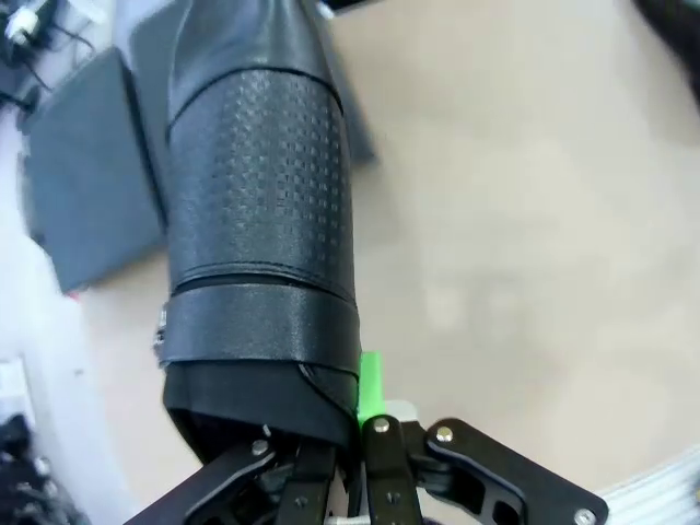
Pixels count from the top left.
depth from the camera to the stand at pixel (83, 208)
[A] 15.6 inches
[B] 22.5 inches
A

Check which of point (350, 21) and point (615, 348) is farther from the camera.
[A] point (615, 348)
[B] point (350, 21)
B

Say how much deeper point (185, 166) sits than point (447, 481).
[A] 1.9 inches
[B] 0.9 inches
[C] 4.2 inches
B

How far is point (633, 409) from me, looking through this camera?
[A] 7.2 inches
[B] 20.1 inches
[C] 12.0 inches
C

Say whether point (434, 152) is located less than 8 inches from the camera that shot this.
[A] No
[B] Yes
A

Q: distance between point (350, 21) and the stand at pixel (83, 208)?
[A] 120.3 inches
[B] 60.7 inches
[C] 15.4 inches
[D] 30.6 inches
C

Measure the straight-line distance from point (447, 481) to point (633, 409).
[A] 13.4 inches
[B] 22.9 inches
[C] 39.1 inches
A

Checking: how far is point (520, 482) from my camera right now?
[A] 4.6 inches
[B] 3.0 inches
B

